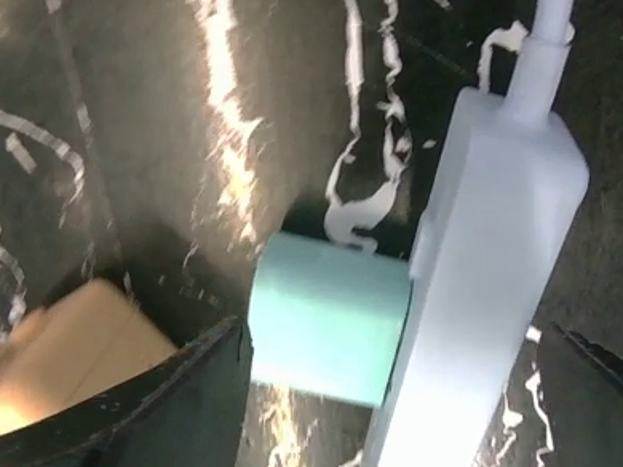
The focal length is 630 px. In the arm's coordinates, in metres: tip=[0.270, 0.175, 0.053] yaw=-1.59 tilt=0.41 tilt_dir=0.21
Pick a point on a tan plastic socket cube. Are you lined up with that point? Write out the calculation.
Tan plastic socket cube: pixel (79, 347)
Spot straight below the gripper: (402, 298)
Offset right in the image ≈ -0.091 m
Offset up in the image ≈ -0.017 m
Image right, in the arm's axes = (cos(yaw), sin(yaw)) = (cos(-1.59), sin(-1.59)) = (-0.019, -1.000)
Image up, in the arm's axes = (-sin(yaw), cos(yaw)) = (1.000, -0.019)
Move = offset right × image right + offset up × image up = -0.091 × (-0.019, -1.000) + (-0.017) × (1.000, -0.019) = (-0.015, 0.091) m
Goal = tip + move = (0.270, 0.175) + (-0.015, 0.091) = (0.255, 0.266) m
Distance to move = √((-0.015)² + 0.091²) = 0.092 m
Lined up (within 0.02 m)? 0.092 ≥ 0.02, so no
